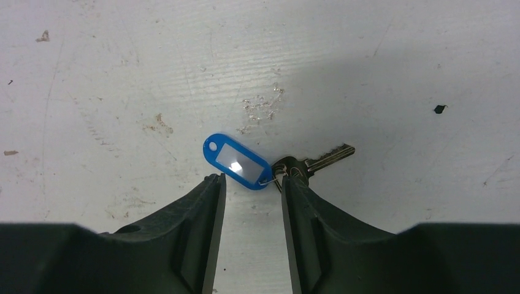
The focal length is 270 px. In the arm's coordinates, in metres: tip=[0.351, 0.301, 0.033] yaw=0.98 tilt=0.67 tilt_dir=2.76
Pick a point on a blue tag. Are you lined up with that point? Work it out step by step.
Blue tag: at (237, 162)
Spot straight below the gripper: (258, 167)
Error right in the picture ~ -0.014 m
Error up in the picture ~ 0.003 m
Picture right, in the arm's axes = (cos(yaw), sin(yaw)) = (cos(0.98), sin(0.98)) = (0.557, 0.830)
Picture up, in the arm's axes = (-sin(yaw), cos(yaw)) = (-0.830, 0.557)
Move = error right * picture right + error up * picture up = -0.014 * (0.557, 0.830) + 0.003 * (-0.830, 0.557) = (-0.010, -0.010) m
Target = tip + move = (0.351, 0.301) + (-0.010, -0.010) = (0.341, 0.291) m
Length of the move = sqrt((-0.010)**2 + (-0.010)**2) = 0.014 m
Lined up (within 0.02 m)? 0.014 < 0.02, so yes
